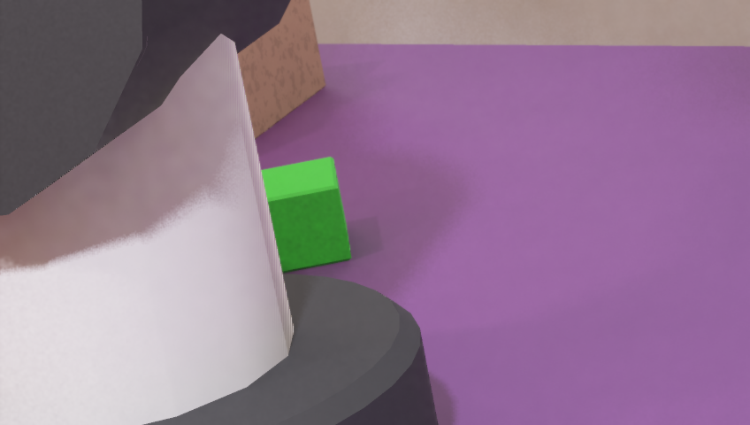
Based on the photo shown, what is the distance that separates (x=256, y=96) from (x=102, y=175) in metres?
0.42

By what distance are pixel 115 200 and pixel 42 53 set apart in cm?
4.3

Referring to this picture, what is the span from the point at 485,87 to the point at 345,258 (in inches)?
8.79

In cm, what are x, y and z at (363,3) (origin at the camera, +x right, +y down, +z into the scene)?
(-0.7, -13.2, 127.4)

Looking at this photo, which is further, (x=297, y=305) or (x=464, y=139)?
(x=464, y=139)

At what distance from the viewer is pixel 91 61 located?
0.37m

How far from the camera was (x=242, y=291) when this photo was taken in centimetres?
42.3

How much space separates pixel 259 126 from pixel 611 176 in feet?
0.66

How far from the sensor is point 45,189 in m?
0.40

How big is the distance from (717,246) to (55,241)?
233 mm

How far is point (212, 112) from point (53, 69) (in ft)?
0.17

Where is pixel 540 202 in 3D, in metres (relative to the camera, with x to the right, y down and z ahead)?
(0.053, -0.003, 0.647)

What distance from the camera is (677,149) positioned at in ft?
2.23

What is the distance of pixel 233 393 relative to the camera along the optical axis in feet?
1.38

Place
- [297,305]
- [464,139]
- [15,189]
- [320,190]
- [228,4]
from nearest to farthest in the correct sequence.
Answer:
[15,189], [228,4], [297,305], [320,190], [464,139]

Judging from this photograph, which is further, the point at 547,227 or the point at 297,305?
the point at 547,227

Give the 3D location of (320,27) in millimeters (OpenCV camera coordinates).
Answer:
(-35, -121, 1311)

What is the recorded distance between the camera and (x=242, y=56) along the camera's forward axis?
0.81 meters

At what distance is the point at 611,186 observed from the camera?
65.0 cm

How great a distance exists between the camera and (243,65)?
80.8cm

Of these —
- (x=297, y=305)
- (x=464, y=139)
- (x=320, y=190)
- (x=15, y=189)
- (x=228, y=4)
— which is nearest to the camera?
(x=15, y=189)

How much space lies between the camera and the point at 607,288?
1.812 feet
